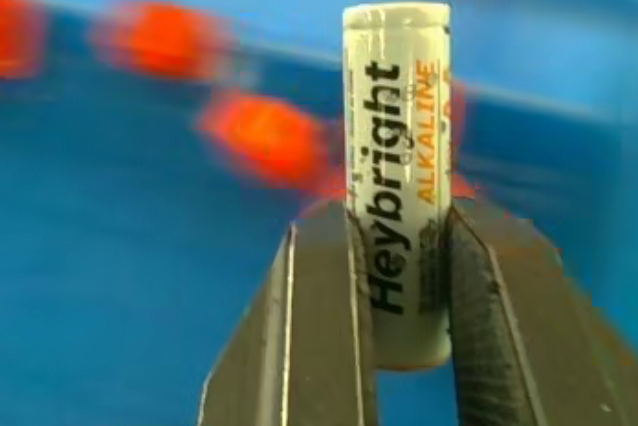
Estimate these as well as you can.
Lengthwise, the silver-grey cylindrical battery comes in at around 2 inches.
